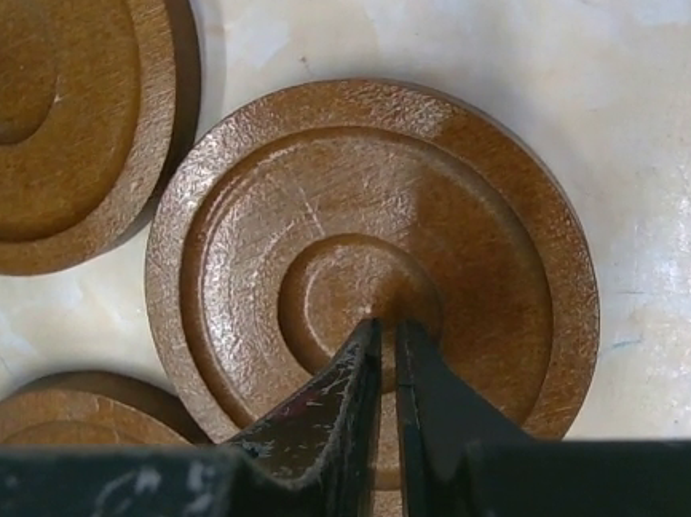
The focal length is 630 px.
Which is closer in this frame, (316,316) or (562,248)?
(562,248)

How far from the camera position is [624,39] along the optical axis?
123 mm

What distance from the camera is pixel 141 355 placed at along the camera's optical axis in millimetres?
182

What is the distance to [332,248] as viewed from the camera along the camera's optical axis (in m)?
0.147

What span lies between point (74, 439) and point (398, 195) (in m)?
0.119

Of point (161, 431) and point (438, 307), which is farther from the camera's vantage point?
point (161, 431)

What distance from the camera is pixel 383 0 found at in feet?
0.446

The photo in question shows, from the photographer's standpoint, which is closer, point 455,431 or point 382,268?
point 455,431

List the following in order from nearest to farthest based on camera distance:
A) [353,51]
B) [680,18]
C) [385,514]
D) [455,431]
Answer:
[455,431] < [680,18] < [353,51] < [385,514]

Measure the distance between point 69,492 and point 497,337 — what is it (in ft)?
0.391

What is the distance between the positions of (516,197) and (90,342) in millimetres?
128

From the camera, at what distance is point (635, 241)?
0.134 m

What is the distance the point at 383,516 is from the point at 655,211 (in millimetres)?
101

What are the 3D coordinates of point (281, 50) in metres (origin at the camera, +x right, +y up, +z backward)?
(-0.015, 0.048, -0.146)

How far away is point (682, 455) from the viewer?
33 millimetres

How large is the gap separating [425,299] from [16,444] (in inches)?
5.18

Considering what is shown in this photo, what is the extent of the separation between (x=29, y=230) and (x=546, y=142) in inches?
5.20

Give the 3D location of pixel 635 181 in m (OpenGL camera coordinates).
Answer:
(0.063, 0.017, -0.130)

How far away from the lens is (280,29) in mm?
144

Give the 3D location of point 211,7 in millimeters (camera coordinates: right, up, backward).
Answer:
(-31, 59, -148)

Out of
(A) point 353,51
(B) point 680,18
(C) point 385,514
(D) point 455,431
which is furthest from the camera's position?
(C) point 385,514

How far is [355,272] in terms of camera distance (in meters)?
0.147

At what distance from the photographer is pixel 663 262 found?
0.133 m
